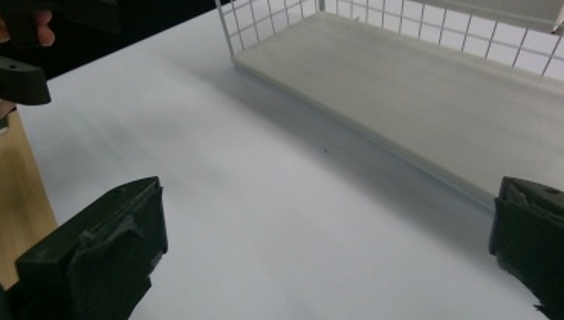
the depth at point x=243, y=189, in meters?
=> around 0.273 meters
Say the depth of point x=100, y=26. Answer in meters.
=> around 0.264 meters
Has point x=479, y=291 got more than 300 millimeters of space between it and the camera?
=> no
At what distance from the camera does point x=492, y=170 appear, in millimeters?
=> around 224 millimeters
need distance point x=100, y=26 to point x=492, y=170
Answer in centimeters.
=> around 31.0 centimeters
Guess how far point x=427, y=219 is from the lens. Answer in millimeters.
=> around 225 millimeters
